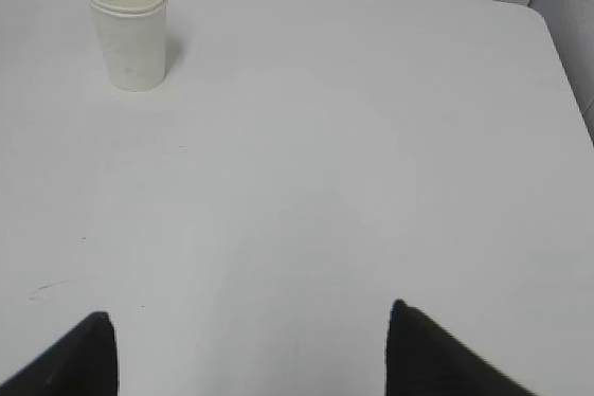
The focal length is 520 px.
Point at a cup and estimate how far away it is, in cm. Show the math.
Location: (131, 40)
Opposite edges: (101, 46), (166, 46)
Apparent span = 166 - 101 = 65 px
Physical span ≈ 5.8 cm
Distance = focal length * physical span / apparent span = 520 * 5.8 / 65 = 46.4 cm
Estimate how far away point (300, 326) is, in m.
0.361
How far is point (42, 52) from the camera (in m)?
0.516
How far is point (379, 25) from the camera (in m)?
0.598
